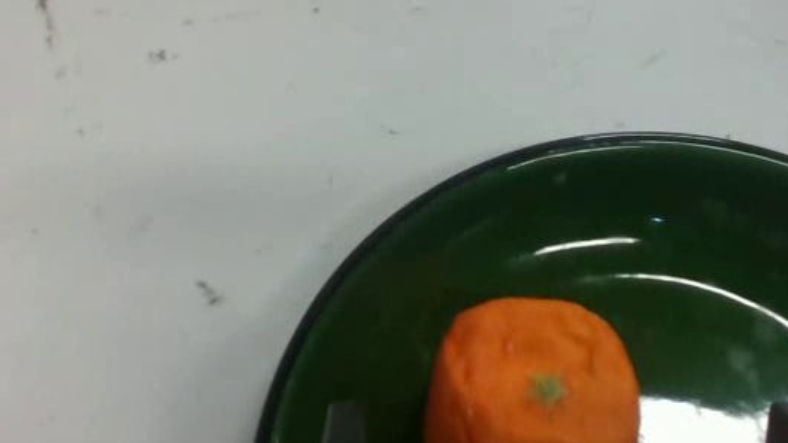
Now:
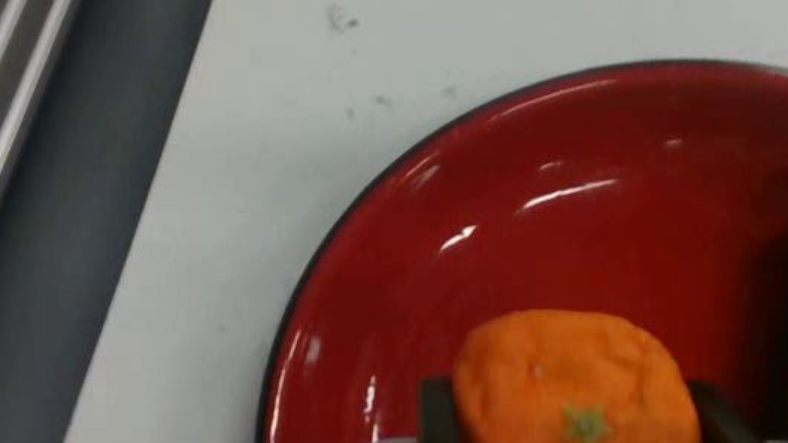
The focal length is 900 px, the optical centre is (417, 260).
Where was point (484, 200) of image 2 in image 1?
out of view
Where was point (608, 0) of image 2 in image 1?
out of view
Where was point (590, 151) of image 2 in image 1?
out of view
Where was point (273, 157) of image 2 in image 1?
out of view
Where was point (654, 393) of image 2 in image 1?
moved
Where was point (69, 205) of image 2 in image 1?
out of view
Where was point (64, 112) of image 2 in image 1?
out of view
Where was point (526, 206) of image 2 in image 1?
out of view
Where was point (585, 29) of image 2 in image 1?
out of view
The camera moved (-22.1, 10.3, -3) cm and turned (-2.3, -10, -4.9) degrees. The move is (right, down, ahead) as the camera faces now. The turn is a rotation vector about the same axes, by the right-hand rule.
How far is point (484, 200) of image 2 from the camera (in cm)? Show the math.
Same point in image 1: out of view, so can't triangulate
Depth ≈ 30.4 cm
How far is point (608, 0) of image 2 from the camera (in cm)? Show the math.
Same point in image 1: out of view, so can't triangulate
Depth ≈ 34.9 cm
